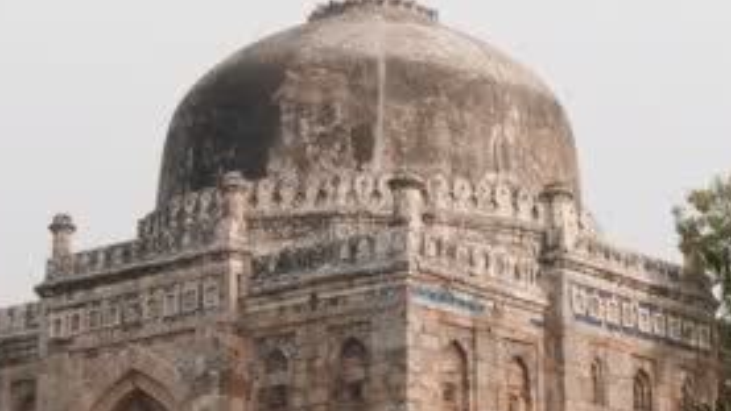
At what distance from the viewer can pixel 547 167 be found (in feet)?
88.6

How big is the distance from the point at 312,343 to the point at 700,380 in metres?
5.23

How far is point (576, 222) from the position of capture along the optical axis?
25.1 m

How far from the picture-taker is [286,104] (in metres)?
26.2

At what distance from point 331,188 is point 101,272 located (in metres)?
2.86

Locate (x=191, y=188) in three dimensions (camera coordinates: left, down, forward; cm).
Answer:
(217, -21, 2667)

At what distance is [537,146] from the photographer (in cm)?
2696

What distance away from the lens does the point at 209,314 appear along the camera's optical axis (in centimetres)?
2376

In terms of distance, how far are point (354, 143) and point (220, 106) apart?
1995 millimetres

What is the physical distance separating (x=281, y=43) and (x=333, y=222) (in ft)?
10.6

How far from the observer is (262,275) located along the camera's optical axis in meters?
23.8

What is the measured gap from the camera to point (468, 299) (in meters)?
23.1

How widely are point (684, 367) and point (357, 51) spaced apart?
5.54 meters

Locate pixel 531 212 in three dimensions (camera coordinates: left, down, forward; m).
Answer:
(-1.98, 0.08, 25.58)

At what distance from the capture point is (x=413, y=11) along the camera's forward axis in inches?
1103

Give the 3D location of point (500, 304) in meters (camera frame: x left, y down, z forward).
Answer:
(-1.47, 1.08, 23.46)

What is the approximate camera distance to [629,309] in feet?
81.7

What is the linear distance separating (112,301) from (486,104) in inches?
211
